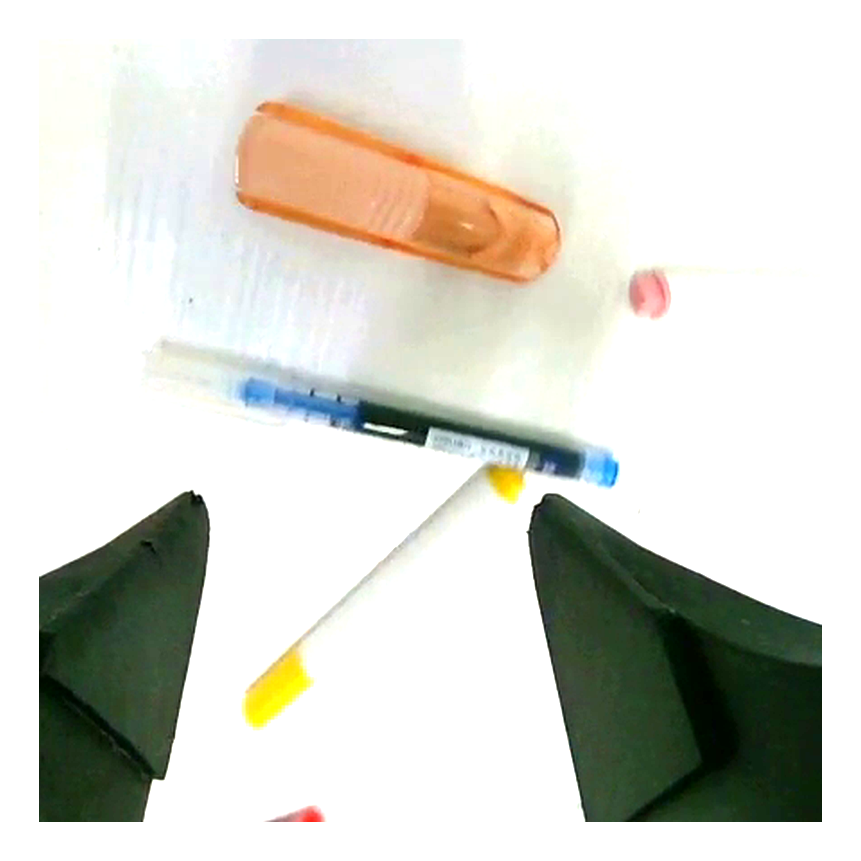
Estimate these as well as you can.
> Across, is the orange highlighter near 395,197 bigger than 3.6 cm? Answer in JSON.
{"value": false}
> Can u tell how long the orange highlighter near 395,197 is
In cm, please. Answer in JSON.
{"value_cm": 8.6}
